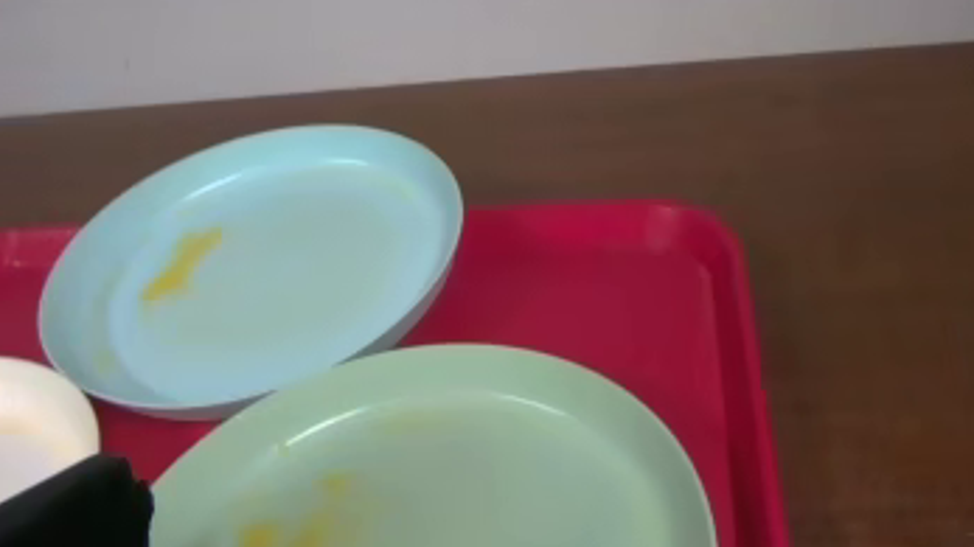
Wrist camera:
How far away along the pointing direction is the tray located at (610, 276) from the gripper fingertips? I need it in m.
0.287
how much distance between gripper fingers and the green plate located at (442, 514)
I need it in m.
0.223
Test item: indicate whether the tray located at (610, 276) is located left or right of the gripper.
right
